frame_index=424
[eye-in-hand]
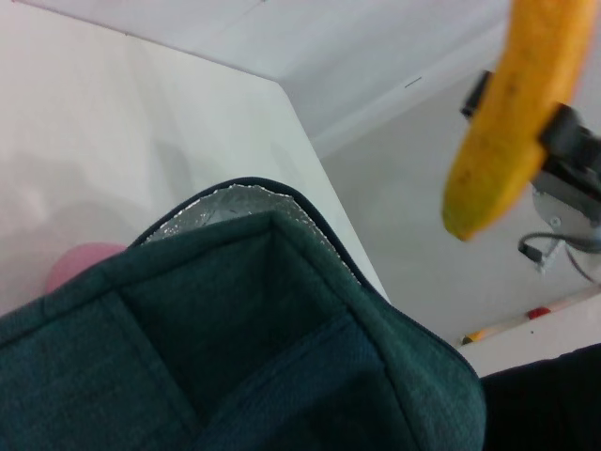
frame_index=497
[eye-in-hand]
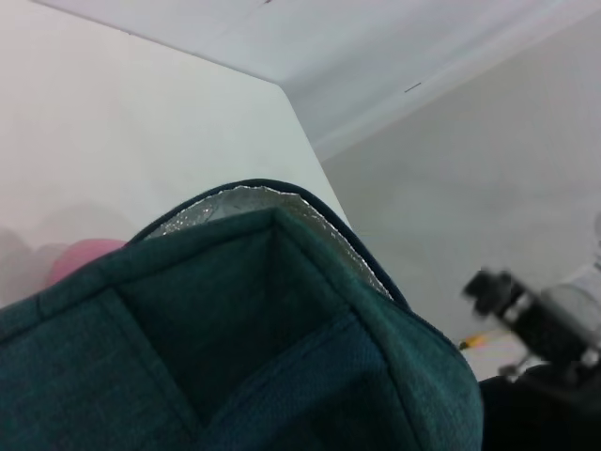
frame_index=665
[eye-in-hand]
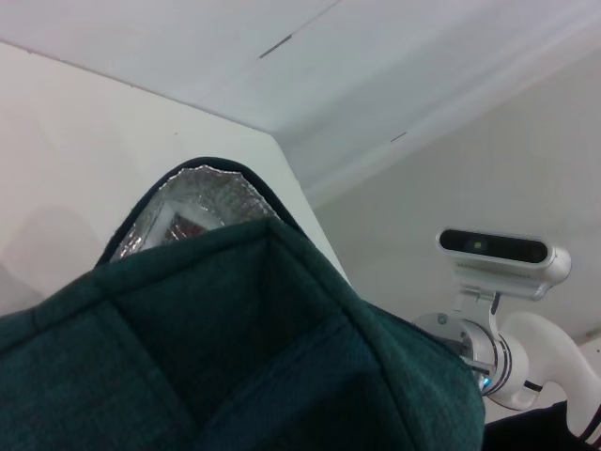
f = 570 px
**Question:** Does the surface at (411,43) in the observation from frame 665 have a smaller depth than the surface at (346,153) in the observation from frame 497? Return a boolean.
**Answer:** True

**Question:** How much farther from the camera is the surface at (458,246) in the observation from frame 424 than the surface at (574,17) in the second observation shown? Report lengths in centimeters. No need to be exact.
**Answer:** 29 cm.

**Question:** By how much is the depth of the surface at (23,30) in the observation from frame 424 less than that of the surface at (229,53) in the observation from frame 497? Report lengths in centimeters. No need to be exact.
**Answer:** 26 cm.

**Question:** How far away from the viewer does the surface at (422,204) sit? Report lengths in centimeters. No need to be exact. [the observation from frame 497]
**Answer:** 147 cm.

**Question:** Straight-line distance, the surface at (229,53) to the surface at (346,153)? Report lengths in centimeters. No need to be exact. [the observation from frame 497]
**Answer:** 83 cm.

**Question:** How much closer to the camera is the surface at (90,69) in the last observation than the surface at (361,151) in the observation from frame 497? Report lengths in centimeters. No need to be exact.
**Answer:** 96 cm.

